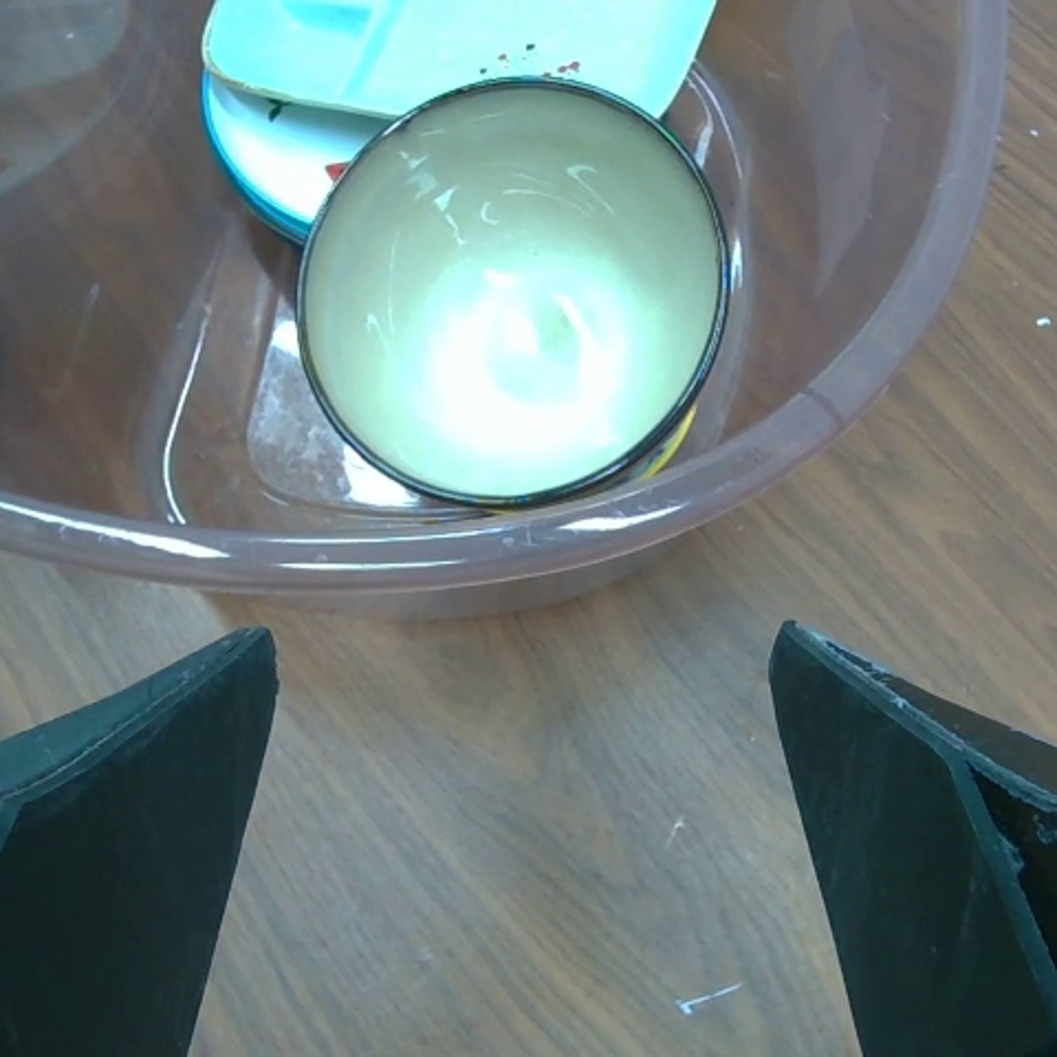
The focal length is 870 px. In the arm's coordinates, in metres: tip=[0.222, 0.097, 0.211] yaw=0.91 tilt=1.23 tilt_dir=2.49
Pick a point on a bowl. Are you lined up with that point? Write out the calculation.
Bowl: pixel (514, 287)
Spot straight below the gripper: (536, 766)
Offset right in the picture ≈ -0.006 m
Offset up in the picture ≈ 0.153 m
Picture right, in the arm's axes = (cos(yaw), sin(yaw)) = (cos(0.91), sin(0.91)) = (0.614, 0.790)
Picture up, in the arm's axes = (-sin(yaw), cos(yaw)) = (-0.790, 0.614)
Move = offset right × picture right + offset up × picture up = -0.006 × (0.614, 0.790) + 0.153 × (-0.790, 0.614) = (-0.125, 0.089) m
Target = tip + move = (0.222, 0.097) + (-0.125, 0.089) = (0.097, 0.186) m
Length of the move = √((-0.125)² + 0.089²) = 0.153 m
Lined up (within 0.02 m)? 0.153 ≥ 0.02, so no
